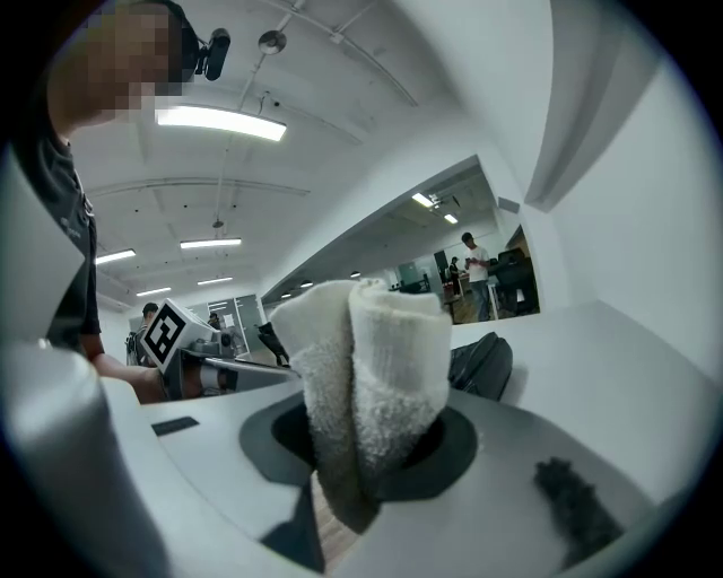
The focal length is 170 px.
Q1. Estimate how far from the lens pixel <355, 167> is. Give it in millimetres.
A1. About 2281 millimetres

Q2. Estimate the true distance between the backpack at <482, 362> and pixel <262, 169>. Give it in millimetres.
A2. About 3416 millimetres

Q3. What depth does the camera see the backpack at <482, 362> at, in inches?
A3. About 12.3 inches

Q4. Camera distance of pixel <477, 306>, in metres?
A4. About 2.773 metres

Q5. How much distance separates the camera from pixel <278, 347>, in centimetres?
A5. About 208.3 centimetres

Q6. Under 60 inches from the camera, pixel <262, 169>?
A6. No

